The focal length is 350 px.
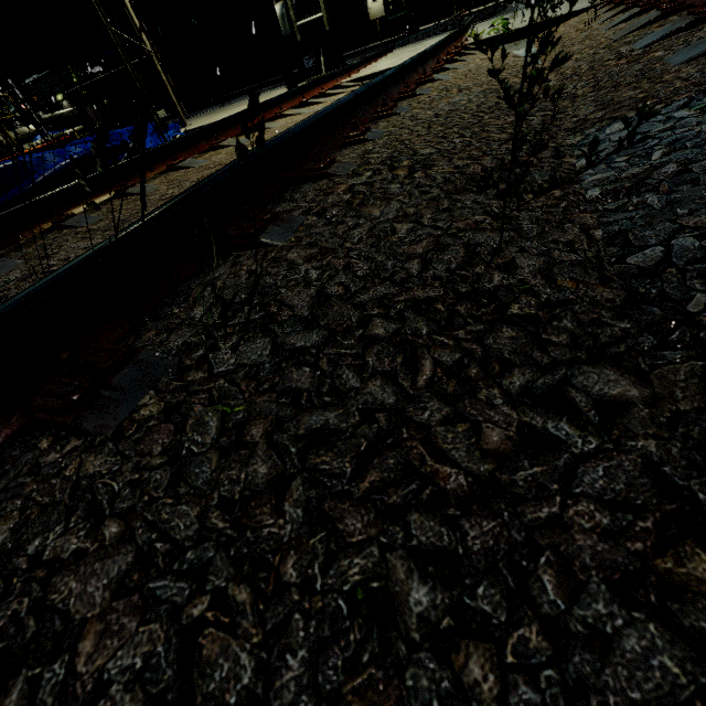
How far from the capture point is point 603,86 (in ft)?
6.34

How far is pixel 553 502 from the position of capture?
49 centimetres

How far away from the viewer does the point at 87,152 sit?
478 cm

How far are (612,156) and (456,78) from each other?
2635mm

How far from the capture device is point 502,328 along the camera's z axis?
75cm

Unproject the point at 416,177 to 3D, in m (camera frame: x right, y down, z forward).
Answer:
(0.26, -0.72, 1.45)

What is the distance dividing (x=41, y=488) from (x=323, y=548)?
52 centimetres

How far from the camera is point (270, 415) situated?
2.15ft

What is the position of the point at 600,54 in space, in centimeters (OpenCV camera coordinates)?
(178, -214, 253)

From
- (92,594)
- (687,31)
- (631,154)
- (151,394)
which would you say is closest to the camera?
(92,594)

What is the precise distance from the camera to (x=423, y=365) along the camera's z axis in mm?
701

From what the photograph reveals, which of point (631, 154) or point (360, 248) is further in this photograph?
point (631, 154)

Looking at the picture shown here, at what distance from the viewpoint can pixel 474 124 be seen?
1947 mm

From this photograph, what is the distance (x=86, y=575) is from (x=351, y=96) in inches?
102

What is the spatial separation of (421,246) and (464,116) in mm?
1593

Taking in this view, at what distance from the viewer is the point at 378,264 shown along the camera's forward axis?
1.00 m

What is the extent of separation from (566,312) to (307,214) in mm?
946

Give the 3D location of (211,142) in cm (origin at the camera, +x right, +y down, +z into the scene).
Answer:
(-150, -223, 374)

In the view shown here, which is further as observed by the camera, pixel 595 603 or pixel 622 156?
pixel 622 156

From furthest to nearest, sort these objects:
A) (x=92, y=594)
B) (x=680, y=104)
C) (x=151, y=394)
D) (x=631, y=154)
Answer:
(x=680, y=104) > (x=631, y=154) > (x=151, y=394) > (x=92, y=594)

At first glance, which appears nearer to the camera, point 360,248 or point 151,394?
point 151,394

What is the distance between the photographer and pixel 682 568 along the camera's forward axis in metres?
0.42

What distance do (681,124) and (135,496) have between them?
2.03 m
